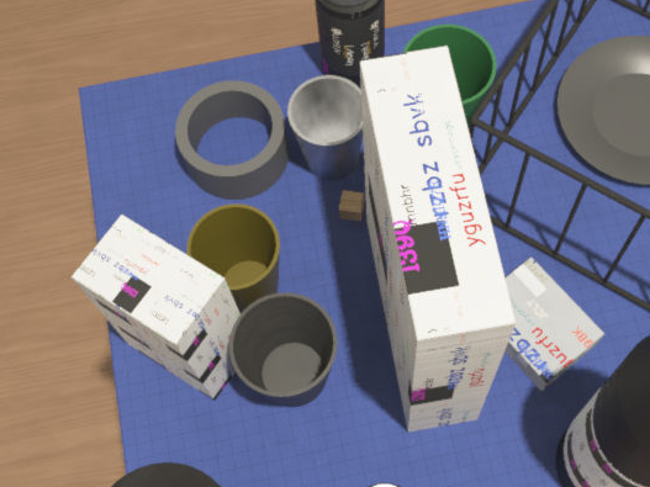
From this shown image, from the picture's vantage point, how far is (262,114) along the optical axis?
2.976 feet

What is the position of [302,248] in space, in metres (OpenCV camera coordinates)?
(-0.020, 0.004, 0.876)

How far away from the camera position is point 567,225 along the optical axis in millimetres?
790

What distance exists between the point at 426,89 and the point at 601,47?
1.197 ft

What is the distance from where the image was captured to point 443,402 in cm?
72.6

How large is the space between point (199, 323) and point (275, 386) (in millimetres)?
154

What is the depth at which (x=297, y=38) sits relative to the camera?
67.34 inches

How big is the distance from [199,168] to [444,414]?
0.30 meters

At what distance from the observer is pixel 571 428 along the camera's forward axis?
0.74 metres

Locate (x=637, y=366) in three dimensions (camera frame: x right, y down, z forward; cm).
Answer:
(18.5, 7.3, 56.9)

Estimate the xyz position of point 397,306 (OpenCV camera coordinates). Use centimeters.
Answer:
(5.1, 4.4, 67.6)

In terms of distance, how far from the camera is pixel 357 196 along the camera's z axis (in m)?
0.87

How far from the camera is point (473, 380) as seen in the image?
677 millimetres

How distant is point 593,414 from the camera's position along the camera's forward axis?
645 millimetres

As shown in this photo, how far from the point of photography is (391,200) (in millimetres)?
600

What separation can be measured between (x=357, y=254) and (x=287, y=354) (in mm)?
110

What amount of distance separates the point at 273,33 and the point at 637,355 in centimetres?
125.3
